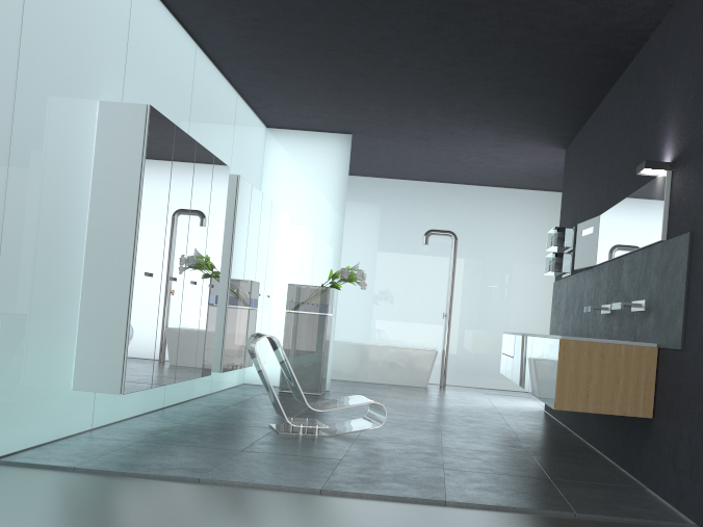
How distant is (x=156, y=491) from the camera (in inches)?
212

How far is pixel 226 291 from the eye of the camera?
1033 cm

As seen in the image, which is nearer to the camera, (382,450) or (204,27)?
(382,450)

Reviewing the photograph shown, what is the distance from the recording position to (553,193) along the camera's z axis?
17087 mm

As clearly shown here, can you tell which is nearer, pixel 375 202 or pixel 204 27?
pixel 204 27

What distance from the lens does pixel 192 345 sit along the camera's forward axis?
8.94m

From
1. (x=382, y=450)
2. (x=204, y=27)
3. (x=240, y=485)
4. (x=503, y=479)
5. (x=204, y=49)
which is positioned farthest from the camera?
(x=204, y=49)

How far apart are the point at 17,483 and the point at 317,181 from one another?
28.8 feet

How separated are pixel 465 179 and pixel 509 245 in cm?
152

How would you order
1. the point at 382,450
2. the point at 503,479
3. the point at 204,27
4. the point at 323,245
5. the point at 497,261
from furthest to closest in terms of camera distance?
the point at 497,261
the point at 323,245
the point at 204,27
the point at 382,450
the point at 503,479

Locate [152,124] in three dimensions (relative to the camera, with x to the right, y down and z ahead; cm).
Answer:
(-153, -107, 726)

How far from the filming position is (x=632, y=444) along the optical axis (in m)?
7.32

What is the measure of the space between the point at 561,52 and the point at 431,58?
136 cm

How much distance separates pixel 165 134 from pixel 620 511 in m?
4.55

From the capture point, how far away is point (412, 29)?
339 inches

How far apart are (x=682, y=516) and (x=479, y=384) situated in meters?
11.3

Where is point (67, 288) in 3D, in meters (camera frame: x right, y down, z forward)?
(-2.07, 0.19, 6.86)

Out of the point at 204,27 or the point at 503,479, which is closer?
the point at 503,479

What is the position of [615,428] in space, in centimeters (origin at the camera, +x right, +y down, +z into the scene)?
(235, 148, 807)

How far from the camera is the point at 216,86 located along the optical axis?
10.7 metres

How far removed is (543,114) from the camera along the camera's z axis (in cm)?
1133

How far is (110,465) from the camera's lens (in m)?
6.01

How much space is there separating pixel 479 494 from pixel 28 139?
12.2ft
